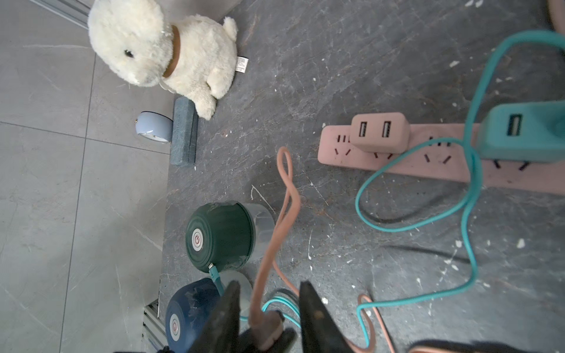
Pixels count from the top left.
Q1. whats closer to the camera the pink power strip located at (419, 165) or the dark blue grinder located at (189, 315)
A: the dark blue grinder B: the pink power strip
A1. B: the pink power strip

Q2. Determine whether point (134, 209) is located at a distance greater than 900mm from the camera.
A: No B: Yes
A2. A: No

Q3. Can you tell how far the dark green grinder located at (220, 236) is from the camera?
A: 233mm B: 77mm C: 134mm D: 406mm
A3. A: 233mm

Q4. For this photo, is point (162, 116) or the pink USB adapter located at (379, 133) closer to the camera?
A: point (162, 116) B: the pink USB adapter located at (379, 133)
A4. B: the pink USB adapter located at (379, 133)

Q5. what is distance of point (386, 260) to the camera
A: 599mm B: 360mm C: 216mm
A5. C: 216mm

Q6. Depth check: which is nearer the camera, point (180, 62) or point (120, 111)?
A: point (120, 111) B: point (180, 62)
A6. B: point (180, 62)

Q7. Guess how far point (462, 196) is from the lens.
A: 569mm B: 182mm C: 322mm
A7. B: 182mm

Q8. Measure how far the pink USB adapter located at (379, 133) and the dark green grinder located at (220, 236) are from each other.
A: 332mm B: 192mm
A8. B: 192mm

